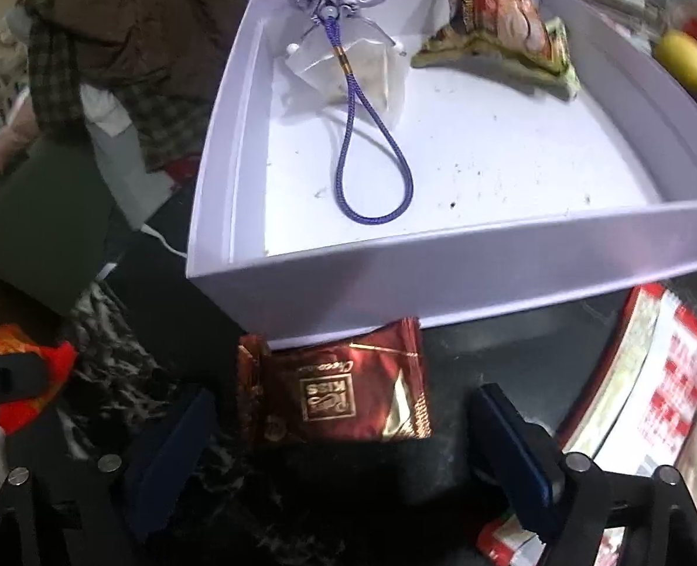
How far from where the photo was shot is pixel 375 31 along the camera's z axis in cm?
15.3

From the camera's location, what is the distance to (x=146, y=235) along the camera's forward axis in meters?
0.169

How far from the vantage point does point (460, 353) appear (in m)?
0.123

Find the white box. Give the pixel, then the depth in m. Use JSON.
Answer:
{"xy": [468, 261], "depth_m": 0.092}

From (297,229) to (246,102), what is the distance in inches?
2.56

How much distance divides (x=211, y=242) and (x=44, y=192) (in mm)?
822

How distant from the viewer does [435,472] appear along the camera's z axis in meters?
0.106

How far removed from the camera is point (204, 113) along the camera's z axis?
2.019 ft

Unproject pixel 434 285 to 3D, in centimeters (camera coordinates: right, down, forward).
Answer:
(2.5, 0.1, 10.2)

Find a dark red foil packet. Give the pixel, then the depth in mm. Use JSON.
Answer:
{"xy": [345, 384], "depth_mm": 113}

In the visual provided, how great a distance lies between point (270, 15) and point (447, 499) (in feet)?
0.919

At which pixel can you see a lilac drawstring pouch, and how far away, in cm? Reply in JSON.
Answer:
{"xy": [345, 27], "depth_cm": 14.4}

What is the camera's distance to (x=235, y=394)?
127 mm

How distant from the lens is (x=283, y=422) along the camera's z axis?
0.110 meters

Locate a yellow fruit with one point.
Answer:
[682, 59]

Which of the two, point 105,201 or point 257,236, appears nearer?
point 257,236

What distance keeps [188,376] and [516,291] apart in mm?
128

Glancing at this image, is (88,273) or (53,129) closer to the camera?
(53,129)

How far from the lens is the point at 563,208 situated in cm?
13.9

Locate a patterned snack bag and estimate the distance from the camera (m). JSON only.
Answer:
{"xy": [504, 33], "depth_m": 0.145}

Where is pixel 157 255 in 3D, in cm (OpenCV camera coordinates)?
(-9.5, -1.4, 16.2)

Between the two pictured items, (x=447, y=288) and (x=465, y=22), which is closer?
(x=447, y=288)
